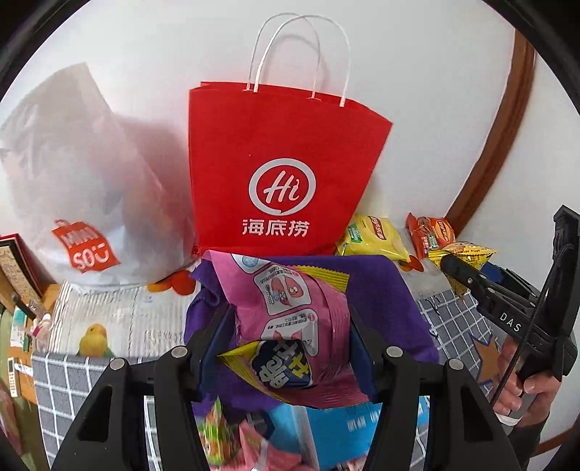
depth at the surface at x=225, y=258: 10.8 centimeters
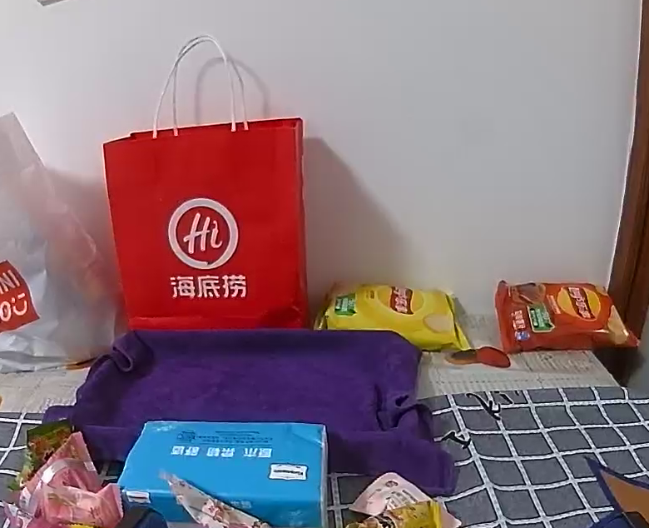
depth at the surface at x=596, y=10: 57.2 centimeters
